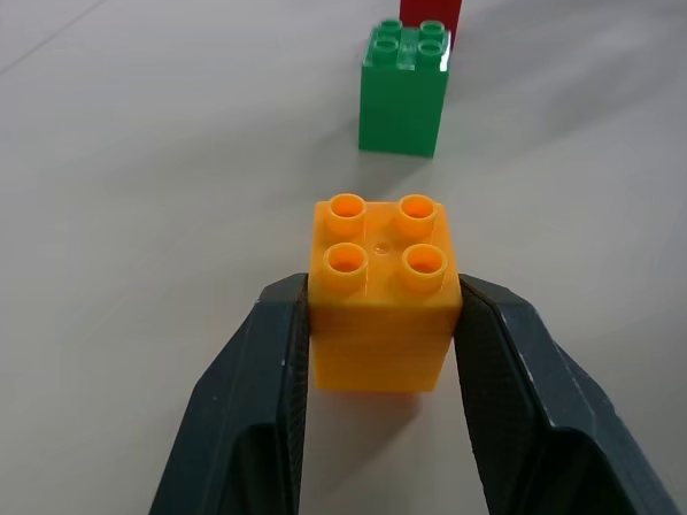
orange-yellow cube (x, y)	(385, 296)
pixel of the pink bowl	not in frame
